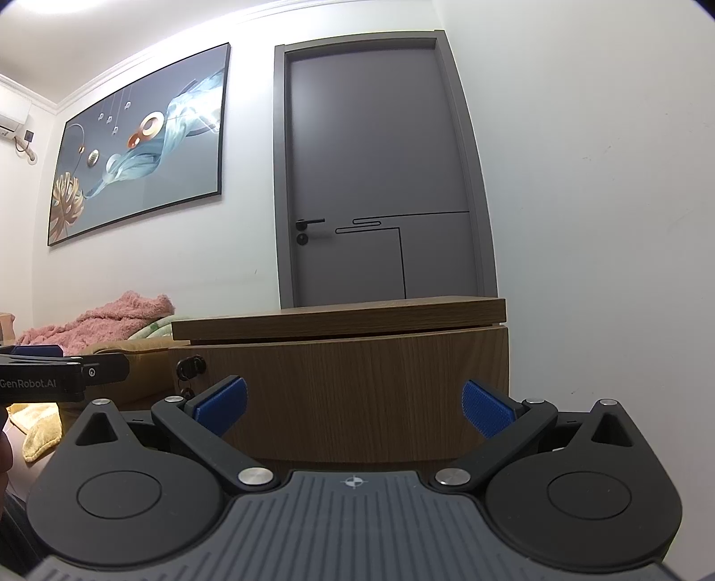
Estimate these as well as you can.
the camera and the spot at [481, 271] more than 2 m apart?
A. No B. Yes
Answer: A.
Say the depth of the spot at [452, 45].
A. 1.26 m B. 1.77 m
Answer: A.
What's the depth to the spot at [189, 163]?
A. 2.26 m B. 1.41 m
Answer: B.
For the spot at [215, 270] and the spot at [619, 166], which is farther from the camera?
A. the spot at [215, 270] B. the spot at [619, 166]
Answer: A.
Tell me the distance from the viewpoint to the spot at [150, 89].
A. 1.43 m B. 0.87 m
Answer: A.
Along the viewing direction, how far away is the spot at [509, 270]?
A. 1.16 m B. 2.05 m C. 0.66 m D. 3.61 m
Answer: A.
